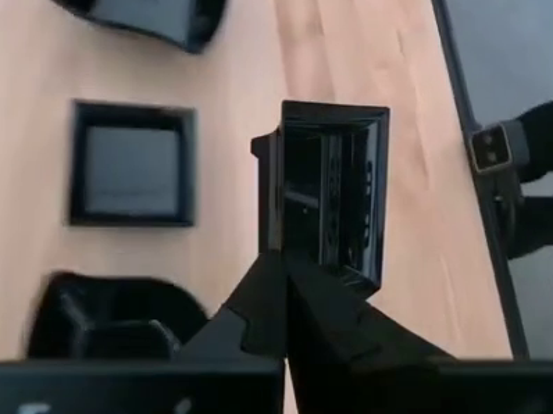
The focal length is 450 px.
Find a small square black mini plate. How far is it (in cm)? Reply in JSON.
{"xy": [134, 141], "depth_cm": 22.8}
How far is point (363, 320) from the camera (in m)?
0.070
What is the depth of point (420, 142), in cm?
47.9
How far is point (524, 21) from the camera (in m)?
1.761
